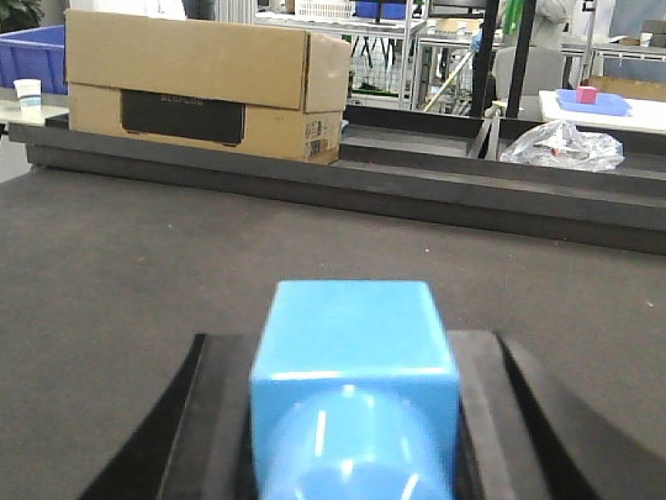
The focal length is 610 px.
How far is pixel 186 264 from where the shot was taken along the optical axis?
829mm

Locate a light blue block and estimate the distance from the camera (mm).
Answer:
(352, 331), 99 mm

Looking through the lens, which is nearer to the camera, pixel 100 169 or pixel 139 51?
pixel 139 51

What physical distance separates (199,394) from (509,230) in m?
0.92

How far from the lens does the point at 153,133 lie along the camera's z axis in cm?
109.6

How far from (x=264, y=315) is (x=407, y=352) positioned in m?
0.64

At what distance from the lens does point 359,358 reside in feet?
0.30

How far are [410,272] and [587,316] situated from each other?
22.6 centimetres

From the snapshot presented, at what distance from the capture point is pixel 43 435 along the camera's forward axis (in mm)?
538

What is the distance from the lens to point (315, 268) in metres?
0.83

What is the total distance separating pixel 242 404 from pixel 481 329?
2.121ft

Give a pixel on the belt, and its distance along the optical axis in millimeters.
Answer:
(104, 257), 839 millimeters

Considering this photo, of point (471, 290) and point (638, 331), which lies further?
point (471, 290)

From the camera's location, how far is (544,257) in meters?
0.89

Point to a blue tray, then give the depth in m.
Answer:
(590,100), 2.074 m

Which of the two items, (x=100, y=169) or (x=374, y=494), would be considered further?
(x=100, y=169)

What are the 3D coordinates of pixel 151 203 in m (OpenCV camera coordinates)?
(-0.303, -0.079, 1.029)

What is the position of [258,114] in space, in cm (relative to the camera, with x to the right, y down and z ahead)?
(-12.6, -23.0, 103.1)

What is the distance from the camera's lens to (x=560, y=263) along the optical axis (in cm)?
87.3

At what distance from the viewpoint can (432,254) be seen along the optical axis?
885 mm
